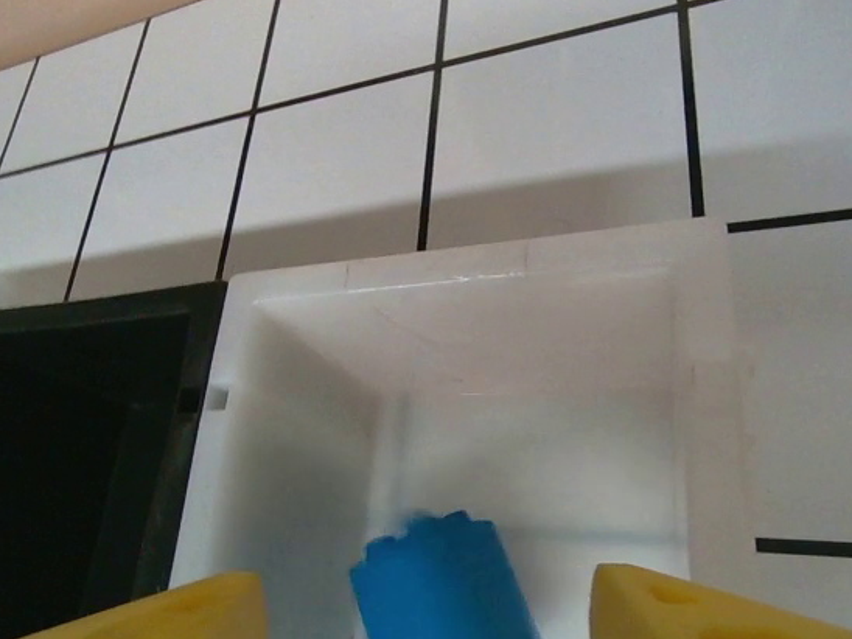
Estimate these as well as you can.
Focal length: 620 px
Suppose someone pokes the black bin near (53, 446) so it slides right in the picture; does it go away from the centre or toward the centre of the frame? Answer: Toward the centre
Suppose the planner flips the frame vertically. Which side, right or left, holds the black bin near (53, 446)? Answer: Left
